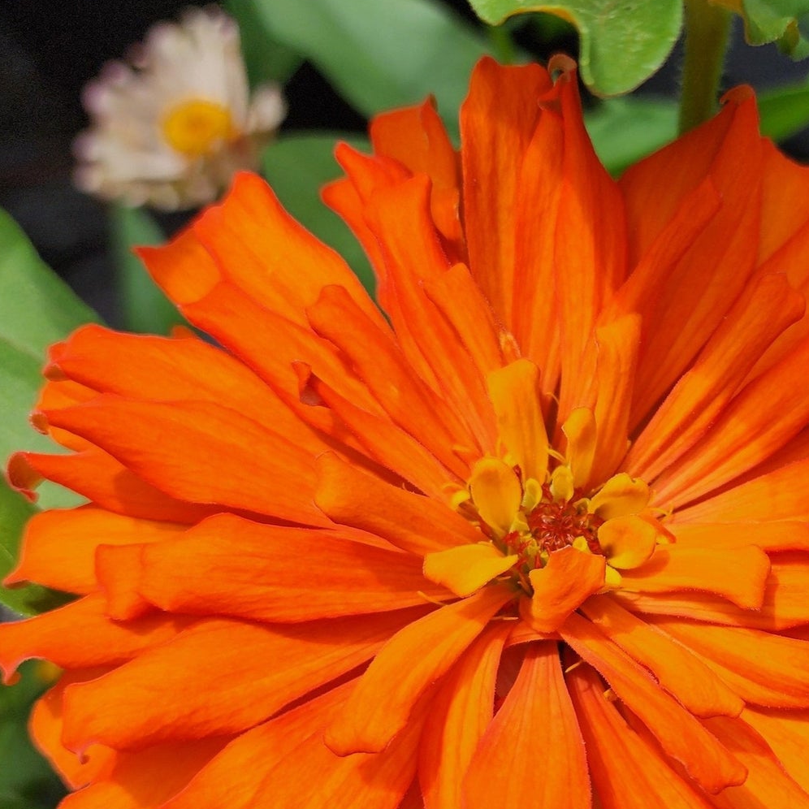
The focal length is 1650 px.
Prompt: Depth of the yellow disc floret at (197, 127) from the viewer, in centimeters? Roughly is fine. Write numbers in words.
Response: twenty-four centimetres

Prompt: Depth of the orange zinnia flower at (542, 603) from the viewer, in centimeters? Roughly is fine. Write numbers in words.
Response: fourteen centimetres

Prompt: Depth of the flower stem at (703, 56) from the viewer, in centimeters? Roughly is fine. Write numbers in words.
Response: fifteen centimetres

Prompt: Depth of the flower center at (552, 529) from the viewer, in centimeters? Roughly is fine. Write numbers in words.
Response: fifteen centimetres

Prompt: Depth of the point at (255, 368) from the viewer, in centimeters? Roughly is fine. Write numbers in words.
Response: fourteen centimetres

Prompt: Depth of the blurred white flower at (174, 116) from the viewer, in centimeters? Roughly is fine. Write numbers in words.
Response: twenty-four centimetres

Prompt: How far does the point at (205, 577) lie from the point of view of this shot, in centimeters? Roughly is fine. Write numbers in words.
Response: thirteen centimetres

Prompt: how far the flower stem at (703, 56) from the flower center at (552, 529)
Measure in centimeters. Roughly is fine. Write numbers in words.
Response: four centimetres

